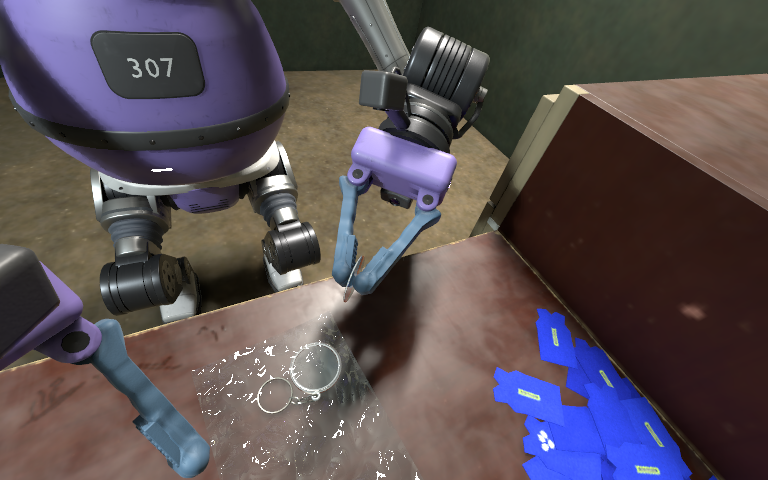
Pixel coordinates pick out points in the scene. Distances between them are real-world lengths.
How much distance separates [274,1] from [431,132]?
233.8 cm

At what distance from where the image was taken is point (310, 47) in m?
2.28

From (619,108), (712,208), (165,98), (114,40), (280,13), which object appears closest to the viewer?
(712,208)

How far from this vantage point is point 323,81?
2.32 meters

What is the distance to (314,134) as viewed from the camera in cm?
184.5

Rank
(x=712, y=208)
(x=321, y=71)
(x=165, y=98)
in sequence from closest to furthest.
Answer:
1. (x=712, y=208)
2. (x=165, y=98)
3. (x=321, y=71)

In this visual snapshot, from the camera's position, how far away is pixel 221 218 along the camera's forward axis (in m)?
1.33

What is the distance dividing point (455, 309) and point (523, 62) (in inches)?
73.45

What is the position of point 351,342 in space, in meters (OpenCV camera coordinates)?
(-0.034, 0.106, 0.334)

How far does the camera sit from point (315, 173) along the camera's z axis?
1.61 meters

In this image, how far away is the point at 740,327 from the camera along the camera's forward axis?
0.27 metres

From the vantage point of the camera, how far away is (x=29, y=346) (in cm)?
12.7

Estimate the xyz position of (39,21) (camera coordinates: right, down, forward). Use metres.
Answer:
(-0.410, -0.260, 0.385)

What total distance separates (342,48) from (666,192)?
2.56 m

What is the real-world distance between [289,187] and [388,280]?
604 millimetres

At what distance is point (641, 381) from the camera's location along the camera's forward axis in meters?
0.35

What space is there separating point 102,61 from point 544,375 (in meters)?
0.65

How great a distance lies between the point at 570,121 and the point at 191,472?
0.43 m

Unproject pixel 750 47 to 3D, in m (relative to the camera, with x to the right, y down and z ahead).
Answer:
(1.174, -0.617, 1.037)

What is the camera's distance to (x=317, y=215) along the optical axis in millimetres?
1423

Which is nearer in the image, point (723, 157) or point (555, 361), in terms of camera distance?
point (723, 157)

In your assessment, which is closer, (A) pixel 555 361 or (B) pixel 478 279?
(A) pixel 555 361

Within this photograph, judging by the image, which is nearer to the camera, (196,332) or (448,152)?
(448,152)
